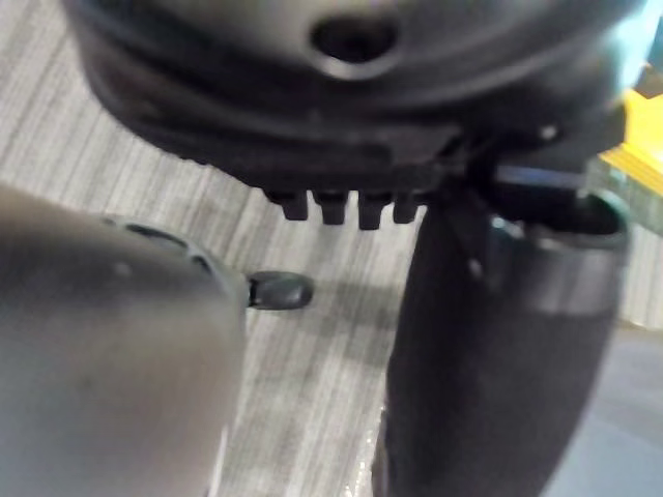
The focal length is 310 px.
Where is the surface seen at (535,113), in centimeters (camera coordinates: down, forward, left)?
(-2.0, 4.0, -2.5)

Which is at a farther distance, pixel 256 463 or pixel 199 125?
pixel 256 463

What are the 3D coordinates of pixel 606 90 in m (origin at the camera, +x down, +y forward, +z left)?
(-0.023, 0.039, -0.034)

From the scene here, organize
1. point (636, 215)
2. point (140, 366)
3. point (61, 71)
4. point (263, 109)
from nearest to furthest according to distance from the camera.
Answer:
point (263, 109), point (140, 366), point (61, 71), point (636, 215)

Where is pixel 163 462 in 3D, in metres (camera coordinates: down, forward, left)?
(0.042, 0.067, 0.039)

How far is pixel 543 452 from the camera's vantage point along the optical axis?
0.048 metres

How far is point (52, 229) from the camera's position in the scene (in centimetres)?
5.4

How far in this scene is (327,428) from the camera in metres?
0.615

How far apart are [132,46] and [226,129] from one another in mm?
18

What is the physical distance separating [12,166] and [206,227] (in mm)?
325

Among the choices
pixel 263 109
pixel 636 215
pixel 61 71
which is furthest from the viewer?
pixel 636 215

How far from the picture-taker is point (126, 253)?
69 mm

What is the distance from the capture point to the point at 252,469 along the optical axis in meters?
0.579

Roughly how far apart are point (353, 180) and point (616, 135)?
0.133ft

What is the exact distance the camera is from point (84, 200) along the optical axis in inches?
20.81

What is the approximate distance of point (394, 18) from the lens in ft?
0.115

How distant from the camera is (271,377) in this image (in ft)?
1.928

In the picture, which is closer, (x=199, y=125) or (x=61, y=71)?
(x=199, y=125)

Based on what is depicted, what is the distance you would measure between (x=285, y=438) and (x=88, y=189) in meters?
0.568

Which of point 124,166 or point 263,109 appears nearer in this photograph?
point 263,109

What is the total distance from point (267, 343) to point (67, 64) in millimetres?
603

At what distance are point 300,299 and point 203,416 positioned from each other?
50.7 centimetres

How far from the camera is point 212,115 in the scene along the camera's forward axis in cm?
4.6
